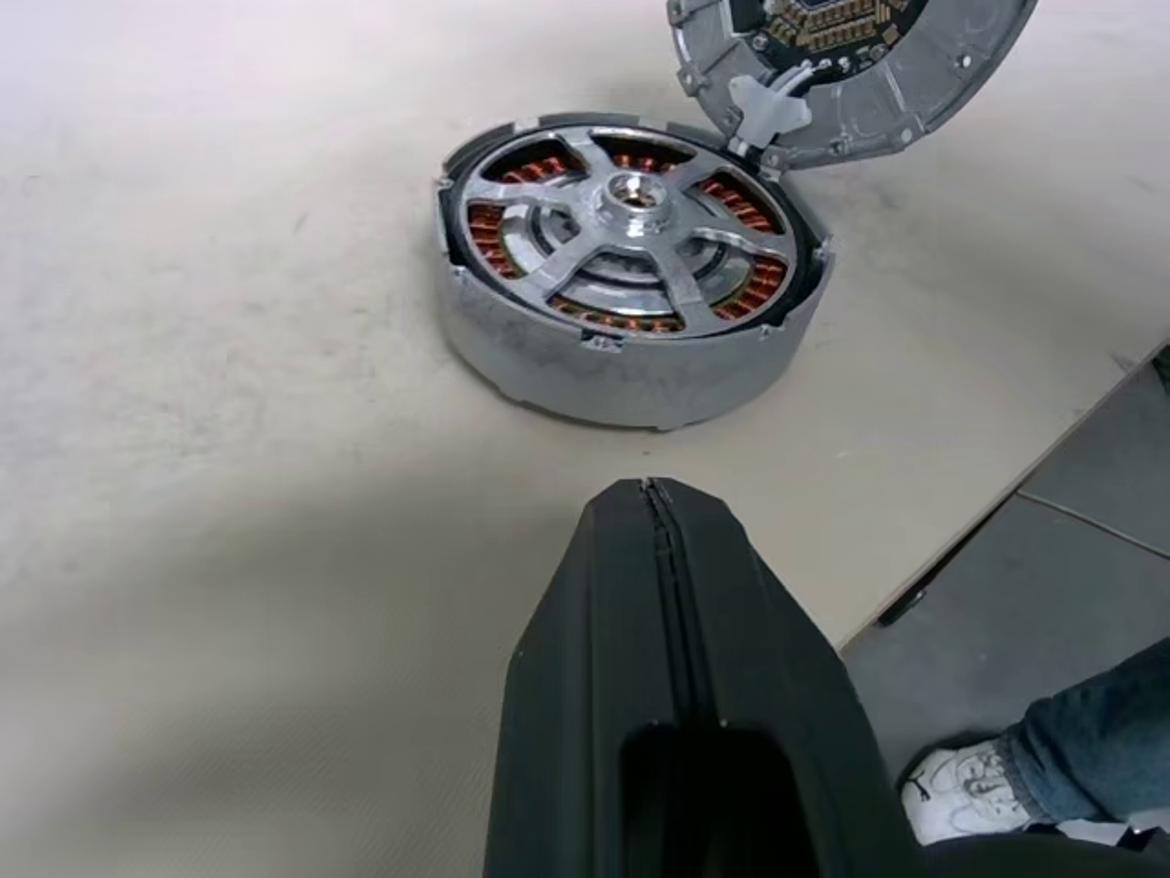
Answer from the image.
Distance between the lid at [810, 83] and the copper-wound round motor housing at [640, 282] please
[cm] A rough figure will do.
7 cm

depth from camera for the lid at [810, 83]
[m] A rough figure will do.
0.18 m

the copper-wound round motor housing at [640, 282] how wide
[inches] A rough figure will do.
3 in

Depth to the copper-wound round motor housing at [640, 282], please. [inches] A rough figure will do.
6 in

